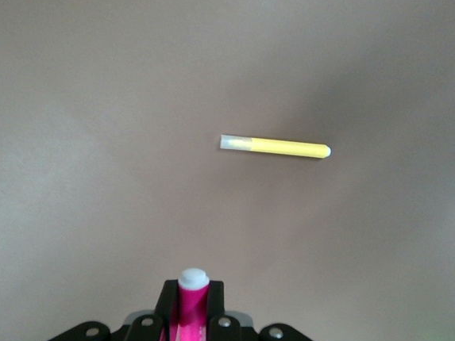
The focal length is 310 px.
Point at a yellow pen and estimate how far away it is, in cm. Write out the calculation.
Position in the image: (249, 143)
Edges: (220, 141), (330, 152)
Size in the image = √((330 - 220)² + (152 - 141)²) = 111 px
Physical size ≈ 13.5 cm
Distance from the camera = focal length × physical size / size in the image = 310 × 13.5 / 111 = 37.7 cm
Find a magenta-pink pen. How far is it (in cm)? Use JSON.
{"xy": [193, 281], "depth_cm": 14.2}
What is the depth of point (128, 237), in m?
0.378
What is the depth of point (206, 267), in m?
0.400
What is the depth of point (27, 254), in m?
0.369
